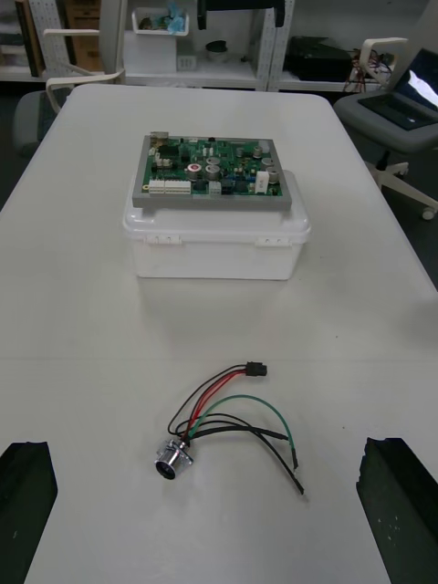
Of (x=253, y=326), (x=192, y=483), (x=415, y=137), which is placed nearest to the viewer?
(x=192, y=483)

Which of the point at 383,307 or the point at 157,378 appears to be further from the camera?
the point at 383,307

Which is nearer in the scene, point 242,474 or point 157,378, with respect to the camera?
point 242,474

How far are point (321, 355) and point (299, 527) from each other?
19.9cm

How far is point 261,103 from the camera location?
101.3cm

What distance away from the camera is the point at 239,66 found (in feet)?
9.097

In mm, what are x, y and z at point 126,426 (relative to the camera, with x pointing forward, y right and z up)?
(392, -98, -150)

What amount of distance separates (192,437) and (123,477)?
7.8cm

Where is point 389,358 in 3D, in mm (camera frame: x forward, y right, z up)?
(466, 227, -89)

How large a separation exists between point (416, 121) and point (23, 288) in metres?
1.732

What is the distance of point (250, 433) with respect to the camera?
0.392 metres

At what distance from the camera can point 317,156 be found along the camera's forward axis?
82.0 cm

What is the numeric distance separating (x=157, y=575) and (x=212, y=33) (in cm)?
324.4

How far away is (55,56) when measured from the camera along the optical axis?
7.646 ft

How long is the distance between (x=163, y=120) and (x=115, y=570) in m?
0.893

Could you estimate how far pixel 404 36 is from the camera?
2720 millimetres

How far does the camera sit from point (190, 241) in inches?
18.38

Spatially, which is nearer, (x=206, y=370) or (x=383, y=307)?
(x=206, y=370)

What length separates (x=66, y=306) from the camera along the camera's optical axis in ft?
1.634

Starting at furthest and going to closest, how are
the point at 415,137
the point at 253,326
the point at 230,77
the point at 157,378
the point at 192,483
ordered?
the point at 230,77
the point at 415,137
the point at 253,326
the point at 157,378
the point at 192,483

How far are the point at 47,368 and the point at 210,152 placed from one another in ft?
1.163

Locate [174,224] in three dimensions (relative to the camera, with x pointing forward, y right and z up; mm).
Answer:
(452, -52, 84)

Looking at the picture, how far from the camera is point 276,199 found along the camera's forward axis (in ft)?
1.421
